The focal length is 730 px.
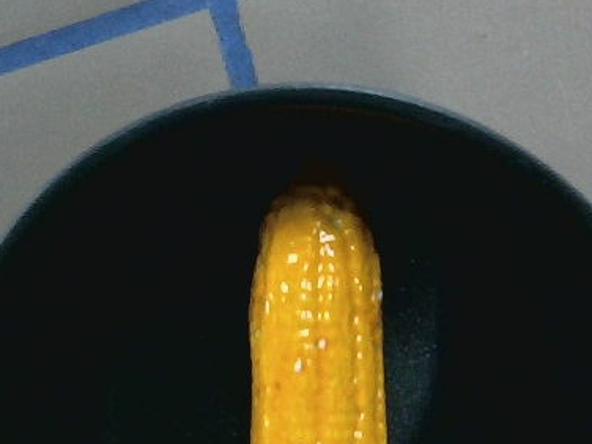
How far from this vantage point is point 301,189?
22.6 centimetres

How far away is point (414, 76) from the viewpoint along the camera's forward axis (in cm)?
25.3

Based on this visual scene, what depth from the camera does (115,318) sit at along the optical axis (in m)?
0.253

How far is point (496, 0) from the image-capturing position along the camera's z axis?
251 millimetres

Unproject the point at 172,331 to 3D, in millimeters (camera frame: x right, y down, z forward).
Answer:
(-44, 39, 256)

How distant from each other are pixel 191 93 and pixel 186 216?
44 millimetres

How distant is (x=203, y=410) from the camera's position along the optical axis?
0.257 m

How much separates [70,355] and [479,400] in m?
0.138

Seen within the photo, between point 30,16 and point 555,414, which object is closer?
point 555,414

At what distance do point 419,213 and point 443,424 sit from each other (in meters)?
0.072

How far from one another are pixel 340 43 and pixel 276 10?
1.02 inches

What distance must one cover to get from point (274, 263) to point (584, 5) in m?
0.138

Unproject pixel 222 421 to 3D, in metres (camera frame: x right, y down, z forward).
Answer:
(-0.026, 0.070, 0.256)

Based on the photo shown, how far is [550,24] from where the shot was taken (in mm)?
250

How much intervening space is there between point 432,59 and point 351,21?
0.100 feet

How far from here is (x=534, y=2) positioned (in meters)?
0.250

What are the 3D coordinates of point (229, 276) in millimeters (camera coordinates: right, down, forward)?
(-23, 19, 253)

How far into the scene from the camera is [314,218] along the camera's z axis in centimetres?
21.4

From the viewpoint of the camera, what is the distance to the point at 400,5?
0.253 m
